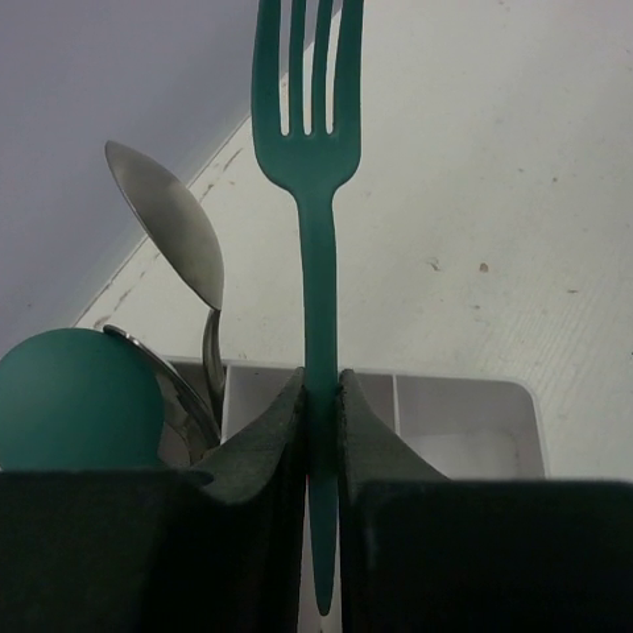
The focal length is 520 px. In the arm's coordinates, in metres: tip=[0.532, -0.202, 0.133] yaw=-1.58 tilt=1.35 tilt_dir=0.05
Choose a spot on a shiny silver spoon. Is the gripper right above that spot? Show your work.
Shiny silver spoon: pixel (170, 224)
Going straight down, the gripper lands at: (388, 483)
Offset right in the image ≈ -0.024 m
Offset up in the image ≈ 0.031 m
Image right, in the arm's axes = (cos(yaw), sin(yaw)) = (cos(-1.58), sin(-1.58)) = (-0.009, -1.000)
Image up, in the arm's axes = (-sin(yaw), cos(yaw)) = (1.000, -0.009)
Move = offset right · image right + offset up · image up = -0.024 · (-0.009, -1.000) + 0.031 · (1.000, -0.009) = (0.031, 0.024) m
New position = tip + move = (0.532, -0.202) + (0.031, 0.024) = (0.563, -0.178) m
Length of the move = √(0.031² + 0.024²) = 0.039 m
Lined up (within 0.02 m)? 0.039 ≥ 0.02, so no
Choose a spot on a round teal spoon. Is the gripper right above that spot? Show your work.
Round teal spoon: pixel (71, 400)
Going straight down, the gripper lands at: (388, 483)
Offset right in the image ≈ -0.052 m
Offset up in the image ≈ -0.007 m, after correcting for the viewing angle (in raw pixels, the point is above the landing spot)
Image right, in the arm's axes = (cos(yaw), sin(yaw)) = (cos(-1.58), sin(-1.58)) = (-0.009, -1.000)
Image up, in the arm's axes = (-sin(yaw), cos(yaw)) = (1.000, -0.009)
Move = offset right · image right + offset up · image up = -0.052 · (-0.009, -1.000) + (-0.007) · (1.000, -0.009) = (-0.007, 0.052) m
New position = tip + move = (0.532, -0.202) + (-0.007, 0.052) = (0.525, -0.150) m
Length of the move = √((-0.007)² + 0.052²) = 0.052 m
Lined up (within 0.02 m)? 0.052 ≥ 0.02, so no
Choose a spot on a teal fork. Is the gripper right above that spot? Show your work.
Teal fork: pixel (315, 238)
Going straight down, the gripper lands at: (388, 483)
Offset right in the image ≈ 0.011 m, after correcting for the viewing angle (in raw pixels, the point is left of the landing spot)
Offset up in the image ≈ 0.025 m
Image right, in the arm's axes = (cos(yaw), sin(yaw)) = (cos(-1.58), sin(-1.58)) = (-0.009, -1.000)
Image up, in the arm's axes = (-sin(yaw), cos(yaw)) = (1.000, -0.009)
Move = offset right · image right + offset up · image up = 0.011 · (-0.009, -1.000) + 0.025 · (1.000, -0.009) = (0.025, -0.011) m
New position = tip + move = (0.532, -0.202) + (0.025, -0.011) = (0.557, -0.213) m
Length of the move = √(0.025² + (-0.011)²) = 0.027 m
Lined up (within 0.02 m)? 0.027 ≥ 0.02, so no
